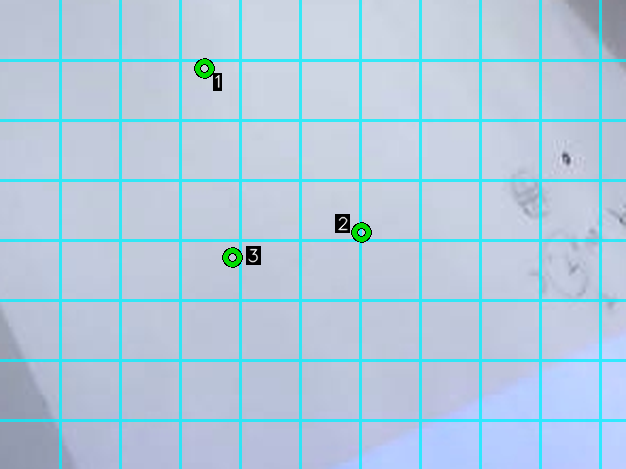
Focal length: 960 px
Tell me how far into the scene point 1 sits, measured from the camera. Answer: 9.9 inches.
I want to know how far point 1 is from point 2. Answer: 2.4 inches.
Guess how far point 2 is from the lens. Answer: 10.0 inches.
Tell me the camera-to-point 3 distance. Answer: 9.3 inches.
